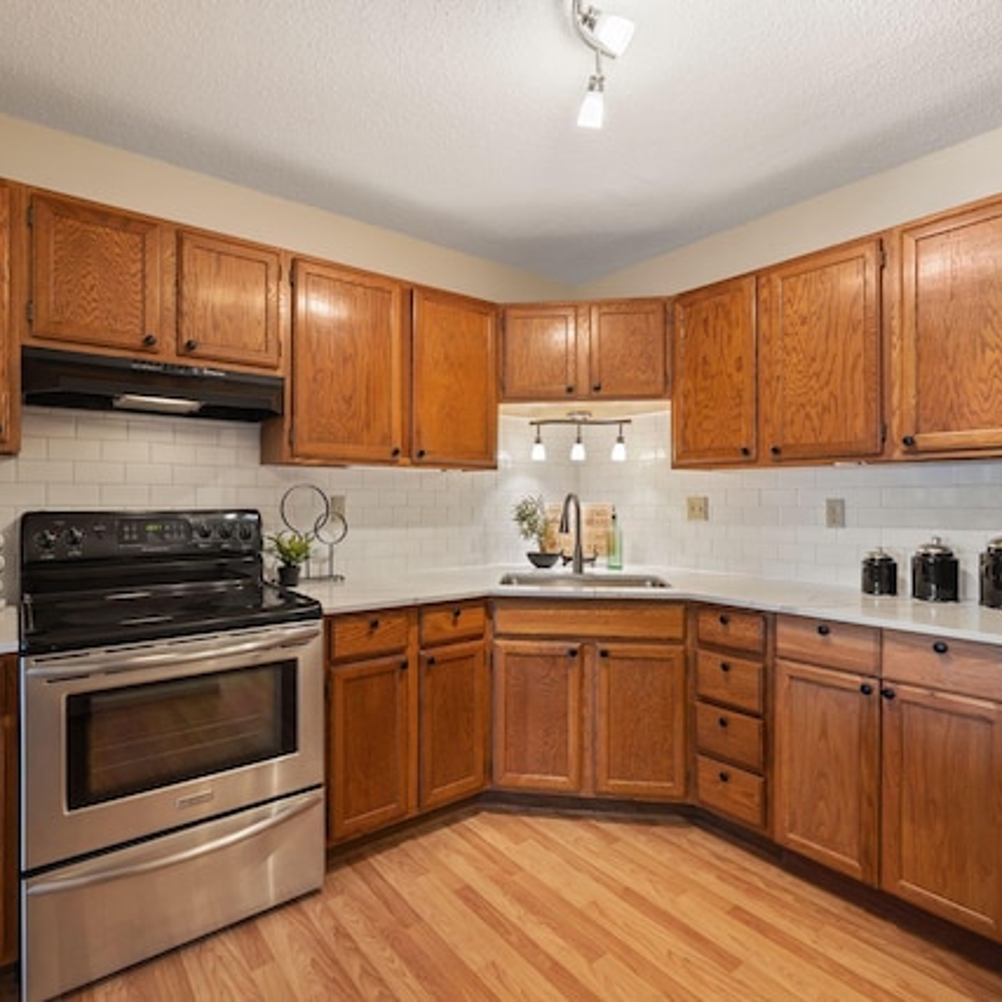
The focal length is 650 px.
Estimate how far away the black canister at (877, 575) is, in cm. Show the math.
Endpoints: (879, 548), (879, 596)
Actual span: about 18.1 cm
Span in pixels = 596 - 548 = 48 px
Depth = focal length * actual span / span in pixels = 650 * 18.1 / 48 = 245.1 cm
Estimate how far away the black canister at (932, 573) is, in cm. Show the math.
Endpoints: (936, 536), (936, 602)
Actual span: about 23.1 cm
Span in pixels = 602 - 536 = 66 px
Depth = focal length * actual span / span in pixels = 650 * 23.1 / 66 = 227.5 cm
